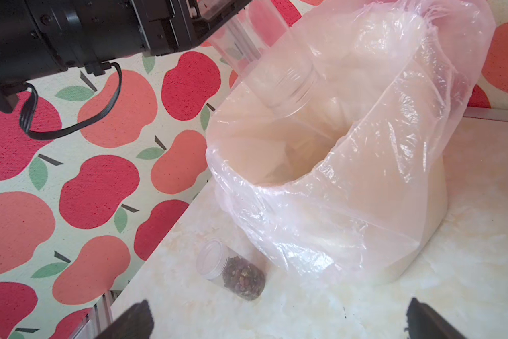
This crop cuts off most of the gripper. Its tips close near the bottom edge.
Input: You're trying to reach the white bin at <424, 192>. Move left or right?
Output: right
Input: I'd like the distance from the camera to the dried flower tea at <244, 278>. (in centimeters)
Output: 44.4
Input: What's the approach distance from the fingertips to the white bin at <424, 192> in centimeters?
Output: 9.7
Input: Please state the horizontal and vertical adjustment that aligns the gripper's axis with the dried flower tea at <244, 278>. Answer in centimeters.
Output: left: 5.7; down: 26.5
